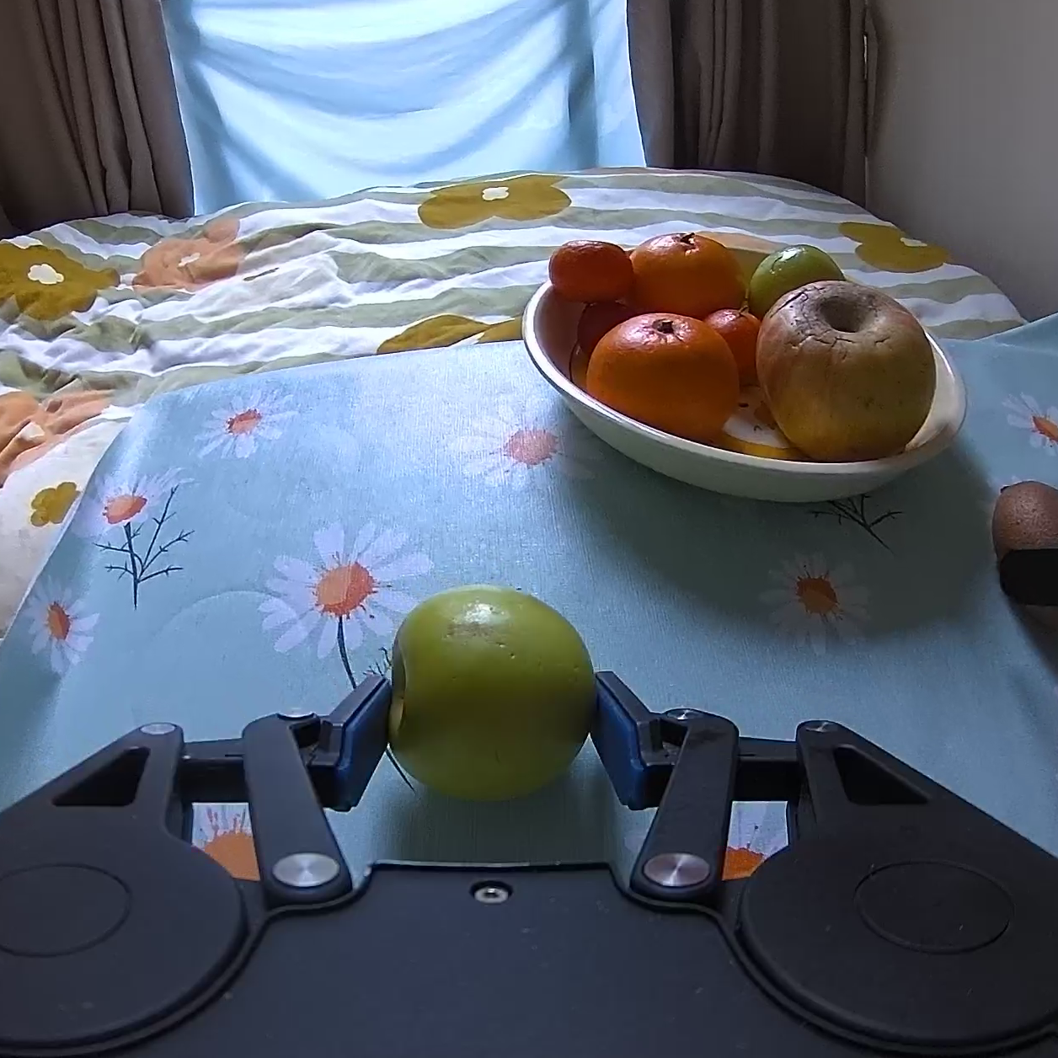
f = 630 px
* **breadth of the green apple at pixel (494, 675):** 0.044 metres
* **distant one of the green apple at pixel (494, 675), the flowered striped quilt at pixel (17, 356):** the flowered striped quilt
* **Distance (the flowered striped quilt at pixel (17, 356), the green apple at pixel (494, 675)):** 1.053 metres
